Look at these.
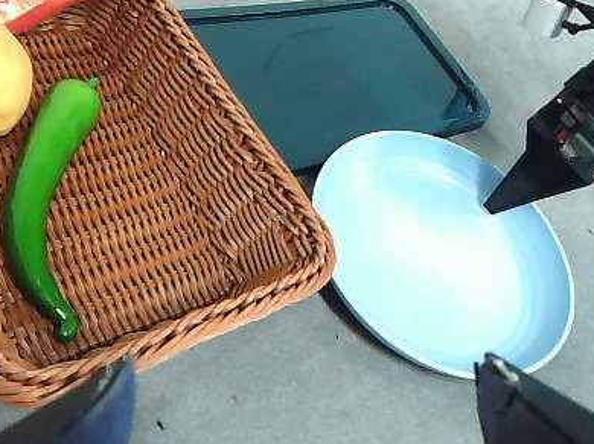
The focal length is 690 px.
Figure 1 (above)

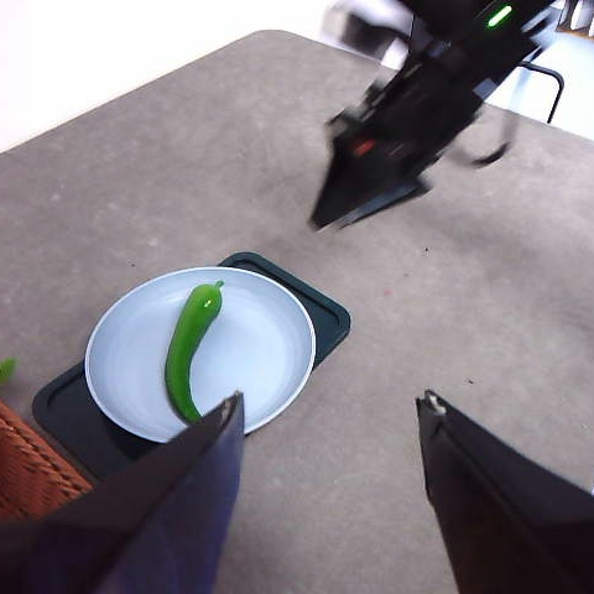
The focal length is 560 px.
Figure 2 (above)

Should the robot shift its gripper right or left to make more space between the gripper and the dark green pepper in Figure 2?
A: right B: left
A
